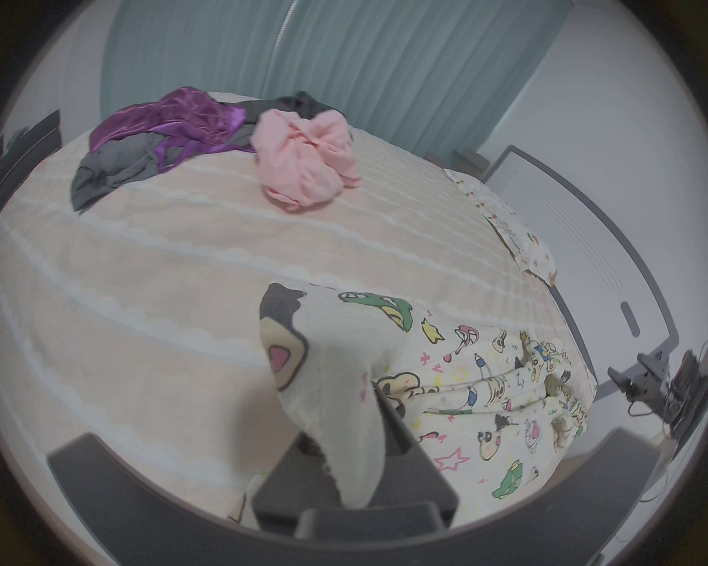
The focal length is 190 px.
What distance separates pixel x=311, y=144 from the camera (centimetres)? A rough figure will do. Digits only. 22
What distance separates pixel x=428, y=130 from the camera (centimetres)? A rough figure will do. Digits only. 115
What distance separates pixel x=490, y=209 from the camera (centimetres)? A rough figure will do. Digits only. 69
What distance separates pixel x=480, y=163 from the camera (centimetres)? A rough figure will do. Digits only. 112
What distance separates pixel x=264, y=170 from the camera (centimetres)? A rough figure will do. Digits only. 19
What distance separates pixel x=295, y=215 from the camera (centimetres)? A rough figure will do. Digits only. 22
